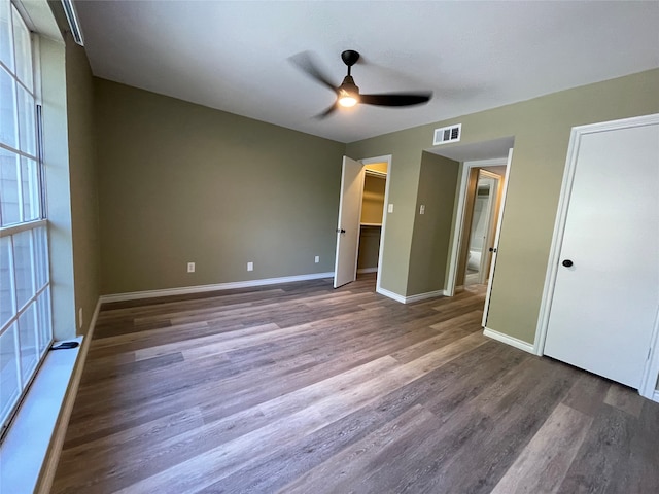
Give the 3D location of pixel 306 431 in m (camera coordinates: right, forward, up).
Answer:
(-0.13, 1.54, -1.04)

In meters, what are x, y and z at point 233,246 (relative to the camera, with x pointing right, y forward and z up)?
(-1.37, 3.86, 0.01)

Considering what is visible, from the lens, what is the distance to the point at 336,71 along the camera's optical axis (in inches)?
90.7

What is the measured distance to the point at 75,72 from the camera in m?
1.88

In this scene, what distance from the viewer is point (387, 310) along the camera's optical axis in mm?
3500

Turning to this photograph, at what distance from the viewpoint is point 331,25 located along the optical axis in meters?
1.73

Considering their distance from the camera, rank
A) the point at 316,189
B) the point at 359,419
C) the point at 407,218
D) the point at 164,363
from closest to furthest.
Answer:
the point at 359,419, the point at 164,363, the point at 407,218, the point at 316,189

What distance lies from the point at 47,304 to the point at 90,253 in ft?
2.84

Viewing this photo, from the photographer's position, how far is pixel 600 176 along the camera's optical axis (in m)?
2.22

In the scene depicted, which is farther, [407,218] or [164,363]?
[407,218]

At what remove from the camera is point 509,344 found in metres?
2.78

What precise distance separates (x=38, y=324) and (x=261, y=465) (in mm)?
1510

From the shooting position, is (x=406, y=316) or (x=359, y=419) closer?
(x=359, y=419)

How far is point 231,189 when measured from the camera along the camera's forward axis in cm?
372

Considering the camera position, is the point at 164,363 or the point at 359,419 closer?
the point at 359,419

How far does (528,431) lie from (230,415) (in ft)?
5.90

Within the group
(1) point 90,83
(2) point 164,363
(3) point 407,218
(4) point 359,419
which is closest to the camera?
(4) point 359,419

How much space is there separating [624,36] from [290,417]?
10.2 ft

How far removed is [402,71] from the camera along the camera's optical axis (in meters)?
2.24

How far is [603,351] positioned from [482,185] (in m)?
3.69

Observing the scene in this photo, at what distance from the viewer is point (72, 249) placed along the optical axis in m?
1.75

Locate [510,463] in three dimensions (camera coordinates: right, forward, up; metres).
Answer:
(0.94, 1.42, -1.13)

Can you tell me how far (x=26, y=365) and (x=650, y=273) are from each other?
13.3 ft
